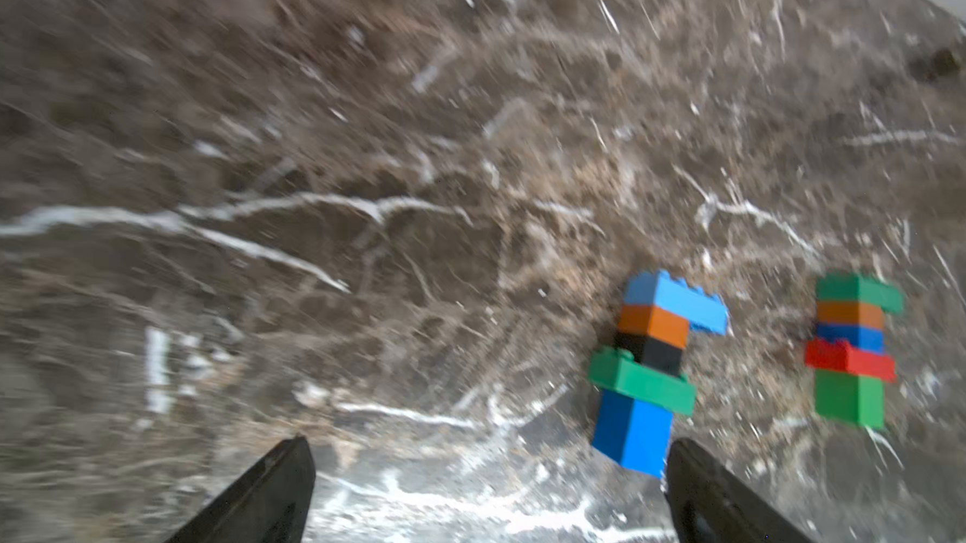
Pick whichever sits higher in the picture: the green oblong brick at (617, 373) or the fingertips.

the green oblong brick at (617, 373)

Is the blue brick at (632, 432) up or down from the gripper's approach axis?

down

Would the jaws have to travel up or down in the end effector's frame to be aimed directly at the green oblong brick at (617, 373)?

down

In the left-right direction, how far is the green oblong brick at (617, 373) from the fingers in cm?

8 cm to the right

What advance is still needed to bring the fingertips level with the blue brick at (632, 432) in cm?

9 cm

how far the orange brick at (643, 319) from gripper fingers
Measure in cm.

18 cm

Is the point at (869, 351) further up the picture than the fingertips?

yes

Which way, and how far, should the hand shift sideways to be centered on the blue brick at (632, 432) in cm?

9 cm to the right

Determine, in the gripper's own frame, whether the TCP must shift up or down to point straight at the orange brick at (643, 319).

down

